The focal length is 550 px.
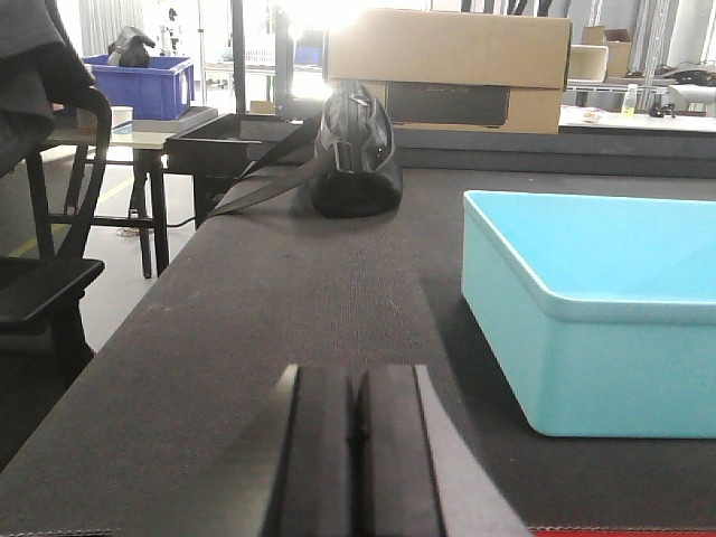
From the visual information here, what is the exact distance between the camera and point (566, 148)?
1.143 meters

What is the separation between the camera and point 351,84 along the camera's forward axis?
0.874m

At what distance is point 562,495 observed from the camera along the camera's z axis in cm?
31.7

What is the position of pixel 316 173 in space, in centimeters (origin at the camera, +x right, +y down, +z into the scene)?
(-4.1, -9.7, 76.8)

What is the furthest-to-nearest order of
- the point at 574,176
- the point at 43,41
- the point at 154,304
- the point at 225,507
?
the point at 574,176, the point at 43,41, the point at 154,304, the point at 225,507

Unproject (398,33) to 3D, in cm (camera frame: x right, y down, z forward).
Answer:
(10.6, -41.9, 110.3)

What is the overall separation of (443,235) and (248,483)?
0.683 metres

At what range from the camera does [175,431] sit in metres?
0.357

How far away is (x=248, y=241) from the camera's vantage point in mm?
712

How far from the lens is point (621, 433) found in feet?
1.156

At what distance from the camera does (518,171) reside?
1.154 metres

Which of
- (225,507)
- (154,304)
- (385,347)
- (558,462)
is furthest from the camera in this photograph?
(154,304)

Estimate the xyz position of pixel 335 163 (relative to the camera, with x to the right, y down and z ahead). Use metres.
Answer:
(-0.015, -0.109, 0.753)

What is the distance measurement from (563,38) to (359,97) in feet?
1.706

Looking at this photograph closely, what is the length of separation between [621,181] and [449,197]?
41.3 cm

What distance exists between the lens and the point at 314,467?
0.082 metres

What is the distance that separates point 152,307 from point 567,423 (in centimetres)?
37.3

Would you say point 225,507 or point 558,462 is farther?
point 558,462

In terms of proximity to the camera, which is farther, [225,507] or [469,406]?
[469,406]

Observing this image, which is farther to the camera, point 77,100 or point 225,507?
point 77,100

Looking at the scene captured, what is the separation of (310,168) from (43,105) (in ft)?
1.963

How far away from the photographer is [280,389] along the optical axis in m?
0.101

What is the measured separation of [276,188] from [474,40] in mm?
573
